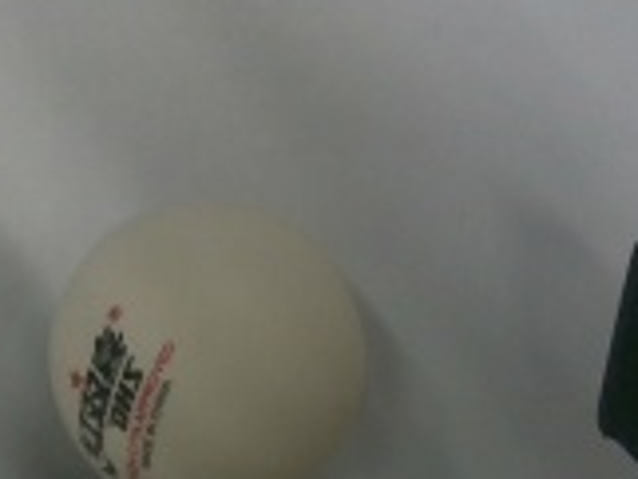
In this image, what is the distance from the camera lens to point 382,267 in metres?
0.144

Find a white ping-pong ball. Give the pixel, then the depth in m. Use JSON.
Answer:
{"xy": [208, 358], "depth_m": 0.096}

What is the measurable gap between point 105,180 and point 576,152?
0.262 feet

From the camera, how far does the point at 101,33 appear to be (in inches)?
5.60

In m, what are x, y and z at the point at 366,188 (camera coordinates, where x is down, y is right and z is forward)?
(-0.009, 0.007, 0.147)

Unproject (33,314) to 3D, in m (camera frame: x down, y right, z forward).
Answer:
(0.012, -0.044, 0.129)

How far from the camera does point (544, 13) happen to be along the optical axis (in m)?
0.162

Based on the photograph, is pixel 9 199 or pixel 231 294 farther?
pixel 9 199

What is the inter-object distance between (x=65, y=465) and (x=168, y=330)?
0.147ft

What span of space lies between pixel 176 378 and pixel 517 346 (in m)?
0.070

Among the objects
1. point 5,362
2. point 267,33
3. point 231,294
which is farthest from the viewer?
point 267,33

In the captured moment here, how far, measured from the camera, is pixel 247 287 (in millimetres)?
100

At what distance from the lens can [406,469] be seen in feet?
0.452

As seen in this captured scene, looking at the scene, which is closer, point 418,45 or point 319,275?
point 319,275

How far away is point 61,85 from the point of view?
0.139 metres

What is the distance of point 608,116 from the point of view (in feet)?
0.524

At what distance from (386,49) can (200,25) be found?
1.28 inches

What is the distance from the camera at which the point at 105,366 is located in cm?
9.5
